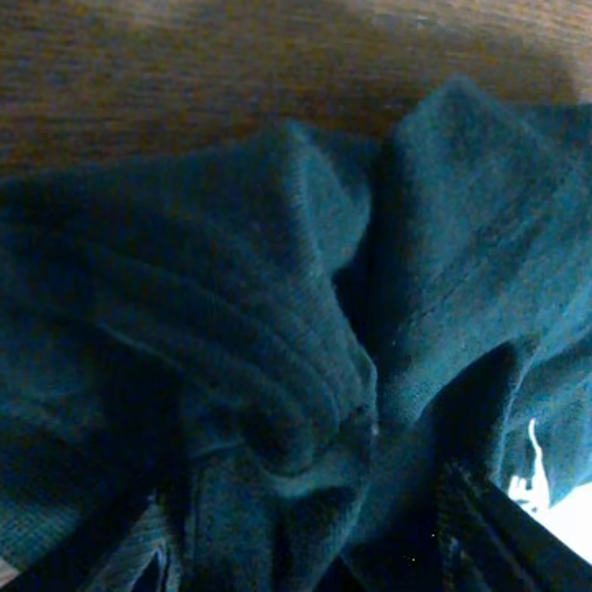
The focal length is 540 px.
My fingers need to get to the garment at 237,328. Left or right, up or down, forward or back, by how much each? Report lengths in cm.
left 1 centimeter; up 4 centimeters; back 2 centimeters
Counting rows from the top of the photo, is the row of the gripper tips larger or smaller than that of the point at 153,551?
smaller
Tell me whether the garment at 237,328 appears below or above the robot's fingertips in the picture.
above
